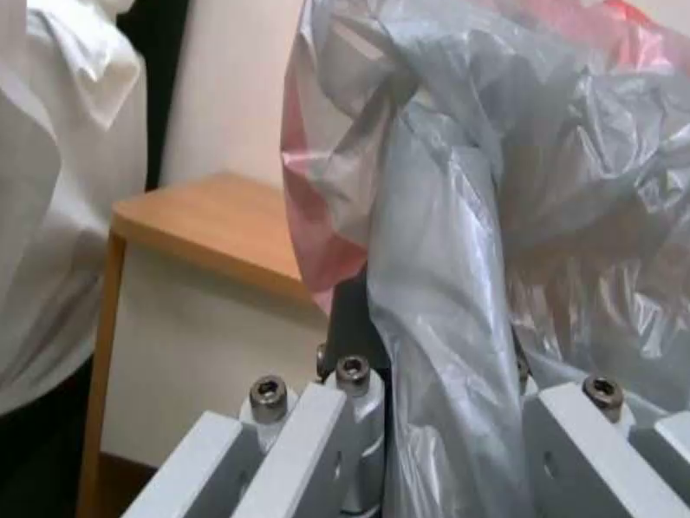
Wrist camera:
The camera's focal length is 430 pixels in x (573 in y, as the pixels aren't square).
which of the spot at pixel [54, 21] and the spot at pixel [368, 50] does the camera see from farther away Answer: the spot at pixel [54, 21]
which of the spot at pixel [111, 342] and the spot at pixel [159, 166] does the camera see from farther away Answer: the spot at pixel [159, 166]
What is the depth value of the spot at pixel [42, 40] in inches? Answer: 13.9 inches
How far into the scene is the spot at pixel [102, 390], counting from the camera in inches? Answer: 14.1 inches
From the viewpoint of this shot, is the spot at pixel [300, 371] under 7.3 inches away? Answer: no
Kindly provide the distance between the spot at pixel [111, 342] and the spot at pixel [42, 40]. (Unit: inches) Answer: 7.4 inches
